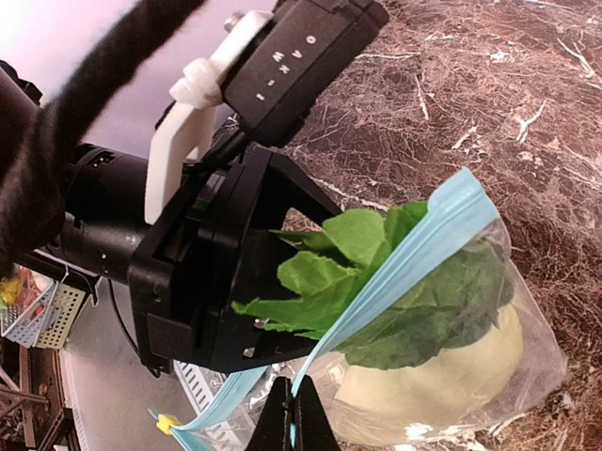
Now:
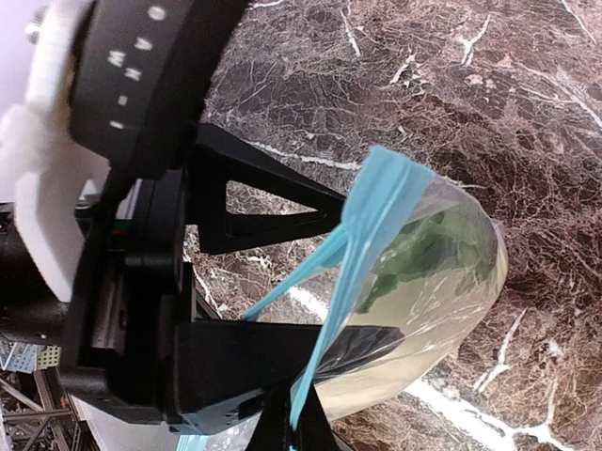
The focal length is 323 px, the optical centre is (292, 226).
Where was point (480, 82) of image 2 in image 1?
[530, 158]
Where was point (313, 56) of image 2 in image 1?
[385, 112]
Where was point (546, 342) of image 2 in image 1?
[561, 394]
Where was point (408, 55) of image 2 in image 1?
[471, 126]
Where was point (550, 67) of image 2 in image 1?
[591, 152]
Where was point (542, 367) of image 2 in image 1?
[554, 418]
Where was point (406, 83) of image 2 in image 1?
[466, 150]
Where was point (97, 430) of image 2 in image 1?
[81, 423]
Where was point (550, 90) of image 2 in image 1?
[589, 173]
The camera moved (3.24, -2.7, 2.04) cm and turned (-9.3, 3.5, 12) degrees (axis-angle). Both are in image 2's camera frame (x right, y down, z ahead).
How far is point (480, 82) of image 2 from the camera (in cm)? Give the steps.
Match in image 1: (530, 158)
Lens distortion: too large to triangulate
Depth by eye ~ 22.6 cm
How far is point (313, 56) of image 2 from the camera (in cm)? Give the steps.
Match in image 1: (385, 112)
Lens distortion: too large to triangulate
Depth by eye ~ 33.2 cm
